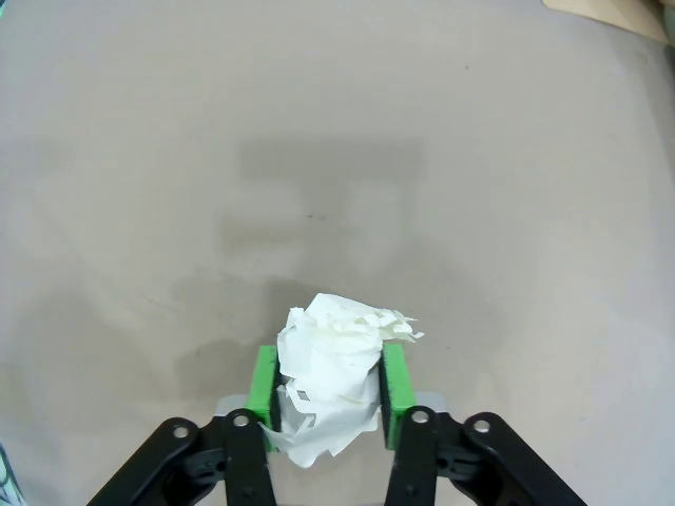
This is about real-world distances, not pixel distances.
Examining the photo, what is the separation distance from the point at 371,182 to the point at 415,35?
75 mm

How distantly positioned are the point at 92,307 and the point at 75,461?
102 millimetres

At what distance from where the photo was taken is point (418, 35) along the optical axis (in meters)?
0.153

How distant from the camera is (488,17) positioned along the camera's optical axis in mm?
154

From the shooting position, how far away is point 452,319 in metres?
0.169

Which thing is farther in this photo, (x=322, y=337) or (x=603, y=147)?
(x=603, y=147)

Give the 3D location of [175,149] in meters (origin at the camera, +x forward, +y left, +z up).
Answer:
(0.152, 0.071, 0.050)

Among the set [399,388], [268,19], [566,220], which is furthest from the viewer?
[566,220]

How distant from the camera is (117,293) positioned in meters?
0.157

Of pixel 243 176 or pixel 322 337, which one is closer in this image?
pixel 322 337

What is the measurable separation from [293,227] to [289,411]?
77 mm

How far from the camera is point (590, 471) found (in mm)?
189

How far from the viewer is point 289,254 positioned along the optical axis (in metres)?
0.161

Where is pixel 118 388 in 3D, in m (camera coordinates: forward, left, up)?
(0.162, 0.109, -0.062)

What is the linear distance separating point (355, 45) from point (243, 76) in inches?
2.04

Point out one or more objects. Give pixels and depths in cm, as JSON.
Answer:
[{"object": "crumpled paper", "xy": [335, 332], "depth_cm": 12.8}, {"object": "table", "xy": [475, 158], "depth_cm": 16.1}]

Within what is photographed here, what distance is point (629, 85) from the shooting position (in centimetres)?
16.2

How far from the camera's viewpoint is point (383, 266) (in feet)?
0.538
